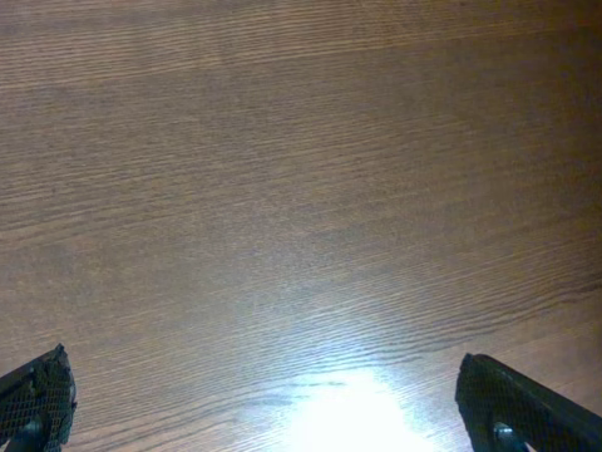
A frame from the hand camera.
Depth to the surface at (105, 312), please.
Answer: 28.2 cm.
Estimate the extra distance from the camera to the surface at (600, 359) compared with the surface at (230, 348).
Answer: 14.2 cm.
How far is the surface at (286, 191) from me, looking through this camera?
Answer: 32.7 cm.
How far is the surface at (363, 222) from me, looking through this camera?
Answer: 35.2 cm.
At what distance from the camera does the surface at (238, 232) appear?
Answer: 31.4 cm.
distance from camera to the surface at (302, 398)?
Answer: 33.6 cm.
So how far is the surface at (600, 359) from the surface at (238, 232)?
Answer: 41.5 cm.
